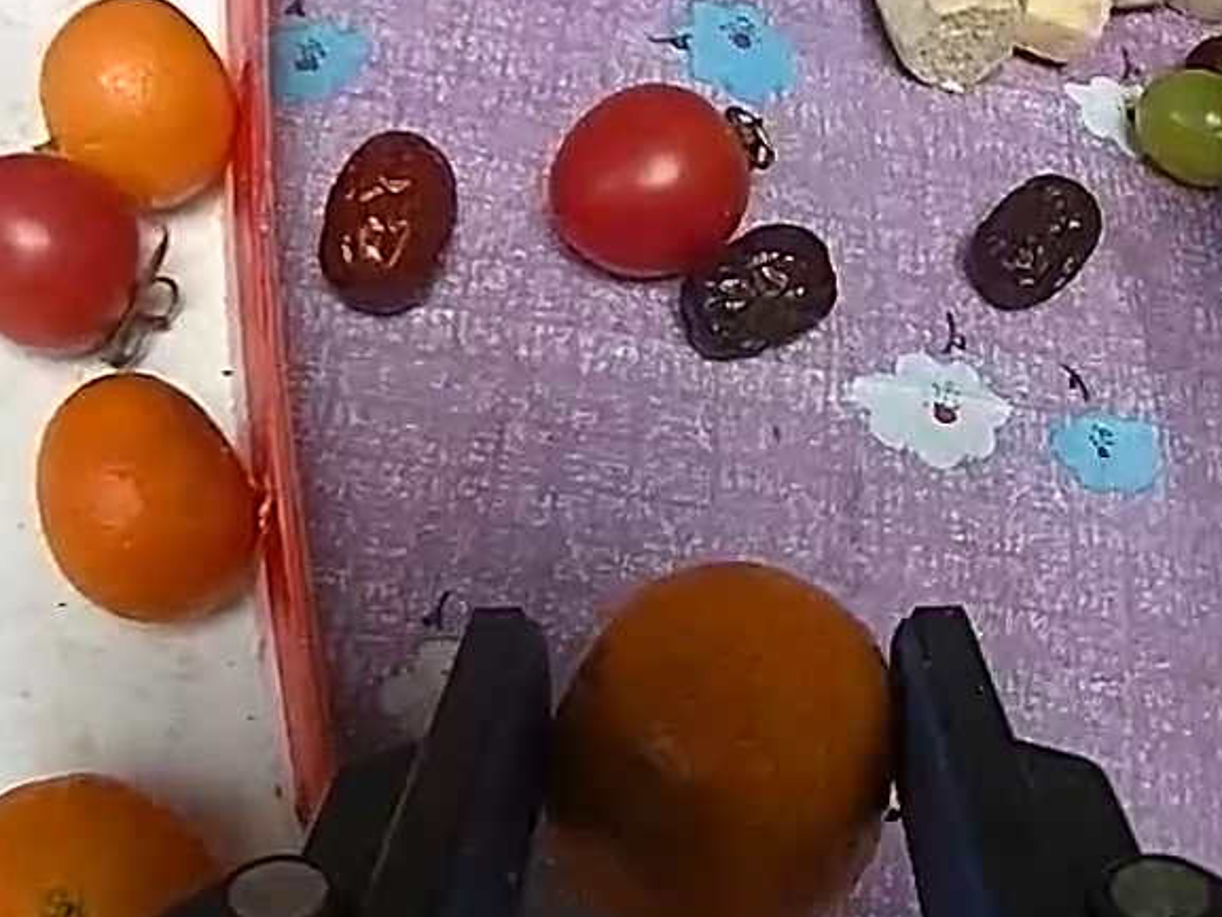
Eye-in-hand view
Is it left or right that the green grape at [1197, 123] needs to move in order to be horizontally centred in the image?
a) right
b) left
b
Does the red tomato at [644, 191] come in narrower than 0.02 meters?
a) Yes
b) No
b
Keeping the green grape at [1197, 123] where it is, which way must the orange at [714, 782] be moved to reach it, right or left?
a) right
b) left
a
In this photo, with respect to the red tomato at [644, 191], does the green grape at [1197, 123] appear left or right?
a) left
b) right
b
